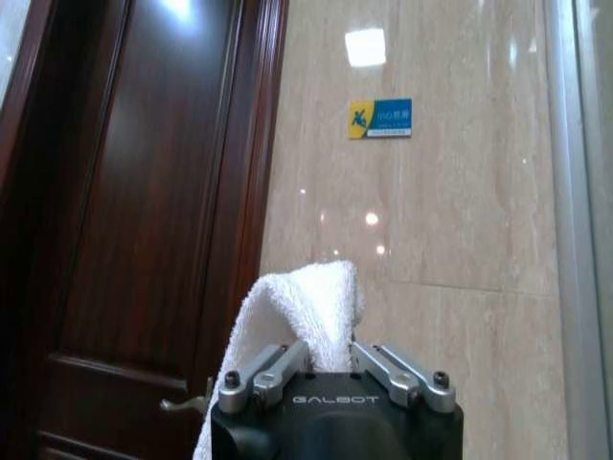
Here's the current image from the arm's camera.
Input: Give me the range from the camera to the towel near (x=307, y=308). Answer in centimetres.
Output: Maybe 18.2 cm.
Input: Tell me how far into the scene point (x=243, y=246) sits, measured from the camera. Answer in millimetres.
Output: Its depth is about 607 mm.
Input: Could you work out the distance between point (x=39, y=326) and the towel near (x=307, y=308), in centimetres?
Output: My estimate is 100.0 cm.
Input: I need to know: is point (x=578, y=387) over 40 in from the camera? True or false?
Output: False.
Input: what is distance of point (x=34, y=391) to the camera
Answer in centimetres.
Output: Roughly 80.3 cm.
